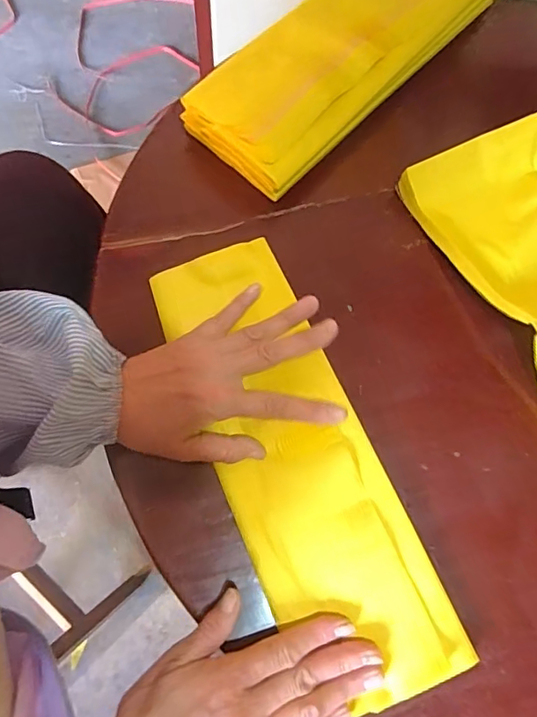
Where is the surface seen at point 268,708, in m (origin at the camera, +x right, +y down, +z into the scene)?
(-0.001, 0.228, 0.332)

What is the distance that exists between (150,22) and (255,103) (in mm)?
981

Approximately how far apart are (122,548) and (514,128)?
799 mm

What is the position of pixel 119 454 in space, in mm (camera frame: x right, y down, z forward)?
(-112, 72, 371)

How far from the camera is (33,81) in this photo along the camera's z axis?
1.102 meters

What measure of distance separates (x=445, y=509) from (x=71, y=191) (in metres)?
0.468

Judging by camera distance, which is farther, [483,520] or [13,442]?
[483,520]

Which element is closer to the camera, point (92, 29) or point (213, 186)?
point (213, 186)

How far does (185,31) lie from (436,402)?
3.804 ft

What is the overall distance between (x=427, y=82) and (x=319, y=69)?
169 millimetres

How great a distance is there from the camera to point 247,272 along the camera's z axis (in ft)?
1.405

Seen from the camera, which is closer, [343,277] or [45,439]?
[45,439]

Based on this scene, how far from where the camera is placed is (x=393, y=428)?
41.1cm

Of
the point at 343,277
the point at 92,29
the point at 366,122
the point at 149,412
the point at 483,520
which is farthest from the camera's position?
the point at 92,29

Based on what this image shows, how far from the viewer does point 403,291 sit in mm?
446

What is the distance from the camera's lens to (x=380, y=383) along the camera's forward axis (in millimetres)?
422

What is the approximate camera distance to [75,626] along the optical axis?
69.9 cm

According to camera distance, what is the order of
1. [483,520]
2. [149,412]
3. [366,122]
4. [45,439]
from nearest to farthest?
[45,439], [149,412], [483,520], [366,122]

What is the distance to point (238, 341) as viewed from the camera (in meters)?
0.387

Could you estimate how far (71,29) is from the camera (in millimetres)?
1136

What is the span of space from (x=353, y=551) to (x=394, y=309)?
20.1 centimetres

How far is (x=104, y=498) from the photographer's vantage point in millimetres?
863

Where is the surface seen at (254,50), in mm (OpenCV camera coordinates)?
(-13, -286, 458)
